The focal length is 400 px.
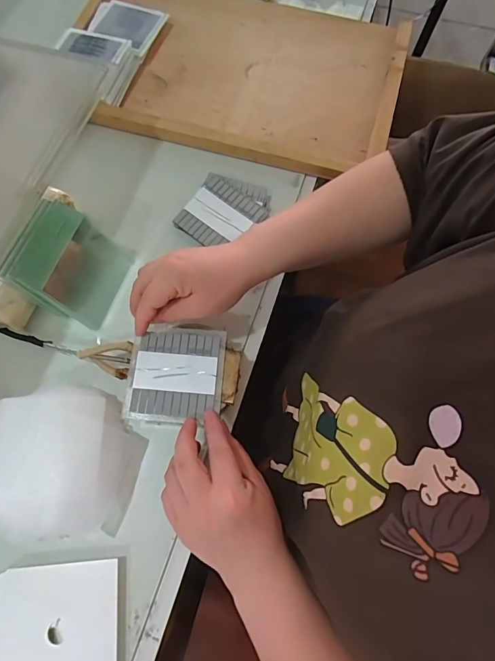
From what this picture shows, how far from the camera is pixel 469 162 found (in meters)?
0.308

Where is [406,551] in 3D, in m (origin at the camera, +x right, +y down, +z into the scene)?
(0.090, 0.125, 0.243)

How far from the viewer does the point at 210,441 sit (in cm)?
34.8

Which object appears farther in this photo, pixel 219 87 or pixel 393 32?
pixel 393 32

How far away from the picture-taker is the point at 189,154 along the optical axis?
53.3 cm

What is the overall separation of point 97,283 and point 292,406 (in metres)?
0.270

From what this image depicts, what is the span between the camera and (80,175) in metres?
0.548

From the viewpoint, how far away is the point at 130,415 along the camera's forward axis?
37.4cm

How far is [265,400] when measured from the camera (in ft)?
1.563

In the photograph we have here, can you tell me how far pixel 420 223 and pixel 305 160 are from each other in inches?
7.81

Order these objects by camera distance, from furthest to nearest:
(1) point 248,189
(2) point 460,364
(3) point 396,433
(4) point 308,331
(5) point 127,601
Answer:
(4) point 308,331
(1) point 248,189
(5) point 127,601
(3) point 396,433
(2) point 460,364

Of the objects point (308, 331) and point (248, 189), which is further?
point (308, 331)

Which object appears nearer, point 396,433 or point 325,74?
point 396,433

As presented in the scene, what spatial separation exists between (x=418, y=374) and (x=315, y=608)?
19.0 cm

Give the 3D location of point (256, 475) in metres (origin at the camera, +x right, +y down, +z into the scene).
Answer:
(0.007, 0.123, 0.356)

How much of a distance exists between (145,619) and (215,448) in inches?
6.54

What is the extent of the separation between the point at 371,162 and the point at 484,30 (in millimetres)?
2403

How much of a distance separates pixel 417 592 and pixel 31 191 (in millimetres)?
426

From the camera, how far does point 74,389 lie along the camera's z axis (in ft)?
1.285

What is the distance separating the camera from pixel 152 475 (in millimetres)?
400

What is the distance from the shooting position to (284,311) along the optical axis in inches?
22.56

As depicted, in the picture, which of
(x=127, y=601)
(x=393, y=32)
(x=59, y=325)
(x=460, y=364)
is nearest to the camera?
(x=460, y=364)

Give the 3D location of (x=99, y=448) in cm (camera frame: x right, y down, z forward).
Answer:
(-13.4, 10.6, 36.5)
